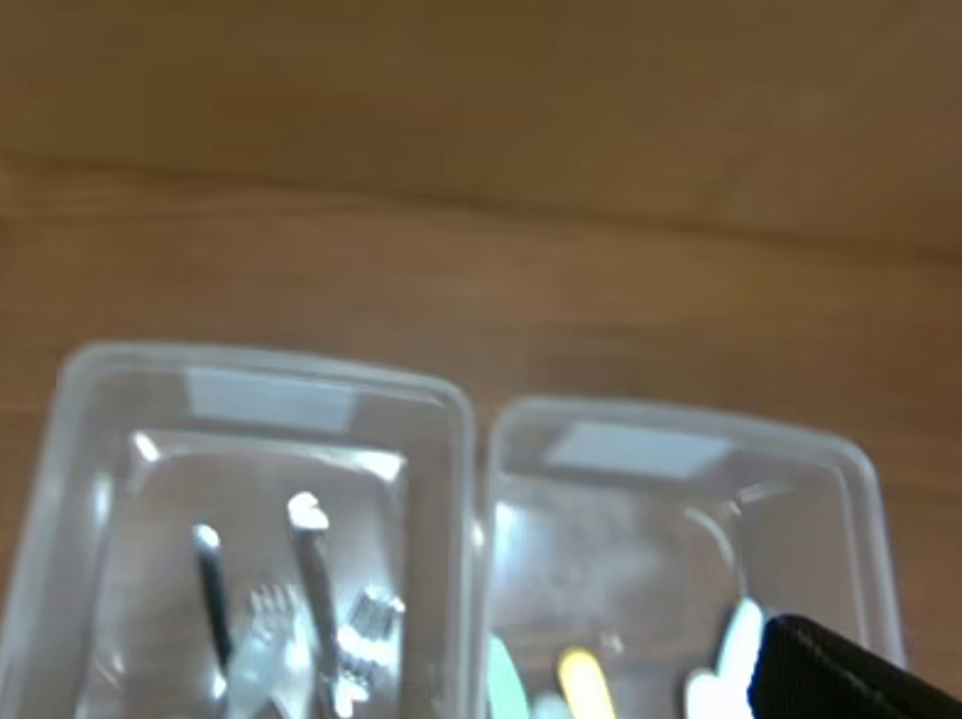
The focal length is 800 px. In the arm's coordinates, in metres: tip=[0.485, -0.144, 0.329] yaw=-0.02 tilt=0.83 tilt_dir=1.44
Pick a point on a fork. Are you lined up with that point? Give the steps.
Fork: pixel (258, 656)
Spot straight below the gripper: (288, 661)
Error right in the image ≈ -0.016 m
Error up in the image ≈ 0.003 m
Image right, in the arm's axes = (cos(yaw), sin(yaw)) = (cos(-0.02), sin(-0.02)) = (1.000, -0.020)
Image up, in the arm's axes = (-sin(yaw), cos(yaw)) = (0.020, 1.000)
Move = error right · image right + error up · image up = -0.016 · (1.000, -0.020) + 0.003 · (0.020, 1.000) = (-0.016, 0.003) m
Goal = tip + move = (0.485, -0.144) + (-0.016, 0.003) = (0.469, -0.141) m
Distance to move = √((-0.016)² + 0.003²) = 0.016 m
Lined up (within 0.02 m)? 0.016 < 0.02, so yes
